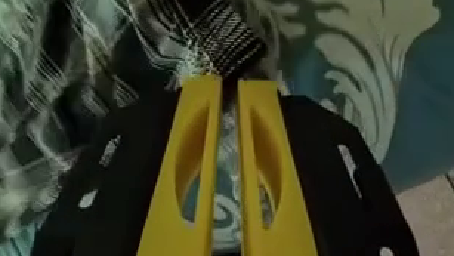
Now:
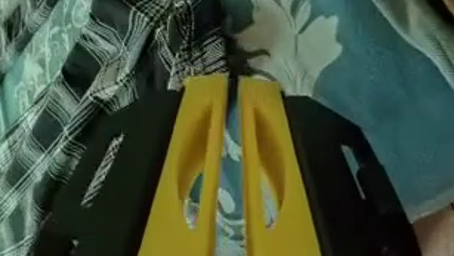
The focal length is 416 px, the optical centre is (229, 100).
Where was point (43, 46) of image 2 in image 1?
out of view
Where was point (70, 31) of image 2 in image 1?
out of view
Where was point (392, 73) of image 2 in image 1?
out of view
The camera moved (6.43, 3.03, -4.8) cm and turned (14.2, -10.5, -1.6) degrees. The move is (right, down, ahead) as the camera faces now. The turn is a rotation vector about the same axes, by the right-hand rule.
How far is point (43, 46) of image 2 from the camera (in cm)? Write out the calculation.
Match in image 1: out of view, so can't triangulate
Estimated depth ≈ 38.5 cm
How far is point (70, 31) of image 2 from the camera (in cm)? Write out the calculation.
Match in image 1: out of view, so can't triangulate
Estimated depth ≈ 35.6 cm
